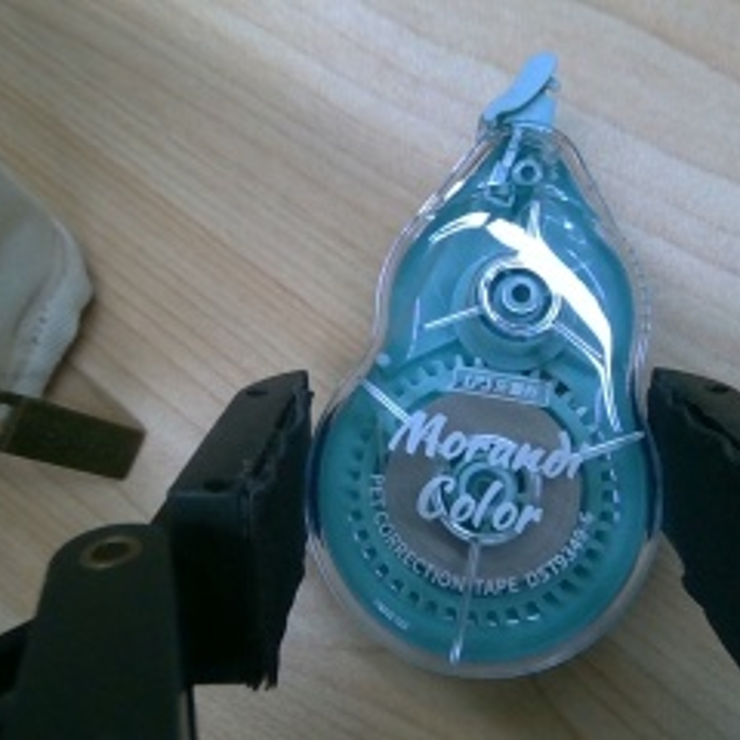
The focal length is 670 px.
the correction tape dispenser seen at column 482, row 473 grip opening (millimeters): 37
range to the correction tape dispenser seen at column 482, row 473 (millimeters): 82
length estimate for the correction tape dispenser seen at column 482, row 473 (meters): 0.07
